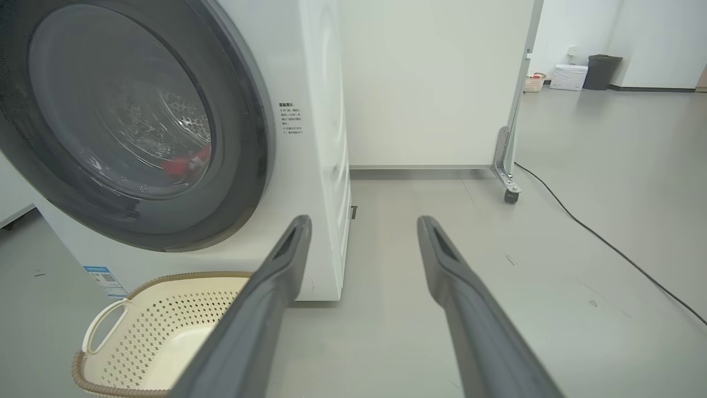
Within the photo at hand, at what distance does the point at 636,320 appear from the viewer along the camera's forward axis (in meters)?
0.545

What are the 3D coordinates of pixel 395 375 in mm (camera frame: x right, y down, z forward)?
(79, 285, 491)

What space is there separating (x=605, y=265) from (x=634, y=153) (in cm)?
97.7

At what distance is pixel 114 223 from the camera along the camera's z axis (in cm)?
46.5

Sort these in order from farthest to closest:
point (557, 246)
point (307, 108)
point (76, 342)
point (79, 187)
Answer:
point (557, 246)
point (76, 342)
point (79, 187)
point (307, 108)

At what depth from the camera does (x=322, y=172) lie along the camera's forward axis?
42.7cm

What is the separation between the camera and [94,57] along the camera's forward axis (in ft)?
1.238

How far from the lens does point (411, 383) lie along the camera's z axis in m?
0.478

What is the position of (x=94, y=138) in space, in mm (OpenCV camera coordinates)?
(-442, -140, 449)

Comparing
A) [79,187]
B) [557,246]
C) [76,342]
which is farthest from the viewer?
[557,246]

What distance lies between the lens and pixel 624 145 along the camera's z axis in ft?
4.267

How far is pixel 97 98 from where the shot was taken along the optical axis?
0.419 metres

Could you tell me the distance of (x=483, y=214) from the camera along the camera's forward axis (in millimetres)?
905

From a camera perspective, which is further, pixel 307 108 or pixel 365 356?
pixel 365 356

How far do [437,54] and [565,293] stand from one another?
2.509ft

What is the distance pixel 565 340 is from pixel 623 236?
19.03 inches

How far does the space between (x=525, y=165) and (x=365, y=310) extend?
1046 mm

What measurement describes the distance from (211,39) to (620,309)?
903 mm

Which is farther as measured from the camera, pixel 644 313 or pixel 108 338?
pixel 644 313

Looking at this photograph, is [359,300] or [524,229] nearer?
[359,300]

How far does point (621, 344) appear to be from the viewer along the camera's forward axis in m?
0.506

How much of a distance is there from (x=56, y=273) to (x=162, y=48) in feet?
2.702

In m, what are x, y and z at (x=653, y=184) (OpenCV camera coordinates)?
(1.160, -0.135, 0.978)
